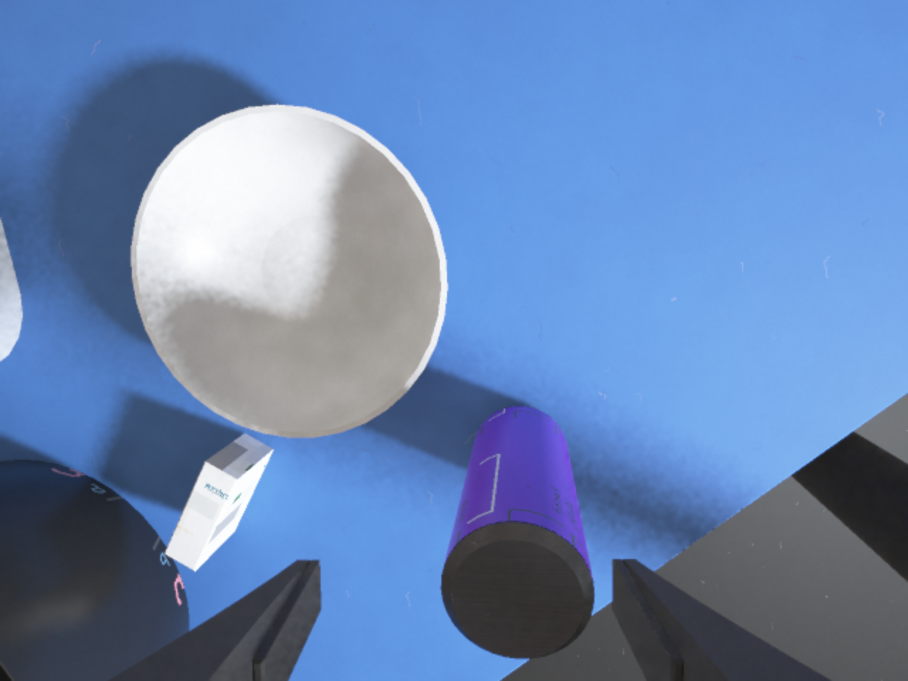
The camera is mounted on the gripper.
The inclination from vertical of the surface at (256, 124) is 21 degrees.
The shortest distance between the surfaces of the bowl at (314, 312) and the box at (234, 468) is 31 millimeters.
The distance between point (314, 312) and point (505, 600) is 191 millimeters.
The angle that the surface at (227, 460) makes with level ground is 90 degrees.
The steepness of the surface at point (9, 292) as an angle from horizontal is 90 degrees.
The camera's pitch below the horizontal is 77 degrees.
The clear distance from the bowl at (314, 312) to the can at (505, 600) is 46 millimeters.
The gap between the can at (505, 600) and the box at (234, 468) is 125 millimeters.
